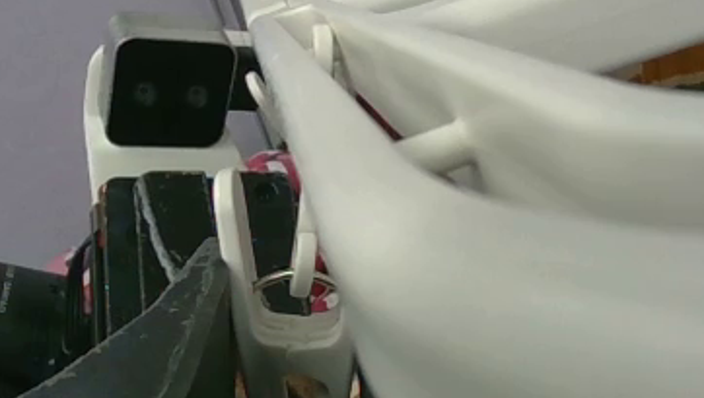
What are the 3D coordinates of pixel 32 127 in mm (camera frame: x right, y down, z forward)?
(-332, -75, 852)

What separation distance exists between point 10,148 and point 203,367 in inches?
32.52

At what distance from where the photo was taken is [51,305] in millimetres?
317

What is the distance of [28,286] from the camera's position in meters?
0.32

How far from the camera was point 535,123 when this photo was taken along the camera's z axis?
4.27 inches

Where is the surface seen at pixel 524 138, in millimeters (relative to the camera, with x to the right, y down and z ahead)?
(22, -8, 110)

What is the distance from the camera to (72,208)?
911 millimetres

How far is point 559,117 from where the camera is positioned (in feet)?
0.35

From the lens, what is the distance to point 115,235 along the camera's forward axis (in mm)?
258

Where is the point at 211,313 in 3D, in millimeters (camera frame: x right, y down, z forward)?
(-18, 14, 105)

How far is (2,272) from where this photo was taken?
319 millimetres

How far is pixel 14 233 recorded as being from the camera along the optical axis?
0.88 metres

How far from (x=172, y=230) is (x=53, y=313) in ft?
0.31

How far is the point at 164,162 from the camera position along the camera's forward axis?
0.938 feet
